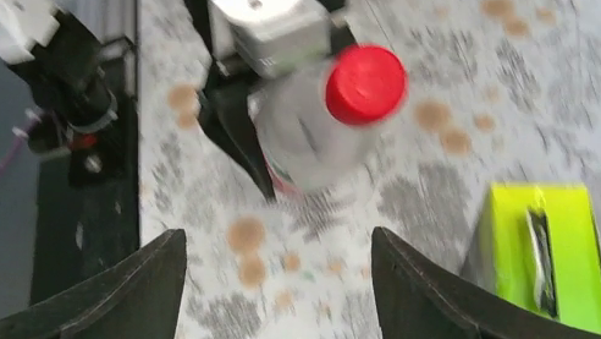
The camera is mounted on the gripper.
[request] Getting the labelled bottle to the lime-green box at (x=500, y=264) means moving it which way on screen, right or left?
[reply] right
[request] In the wrist camera image, which vertical direction is the red cap at (x=368, y=81) from the lime-green box at (x=500, y=264)? Reply with down or up.
[reply] up
[request] The red cap at (x=368, y=81) is where the lime-green box at (x=500, y=264) has to end up. Which way does it move, left or right?
[reply] left
[request] To land on the labelled bottle, should the lime-green box at (x=500, y=264) move up or down on screen?
[reply] up
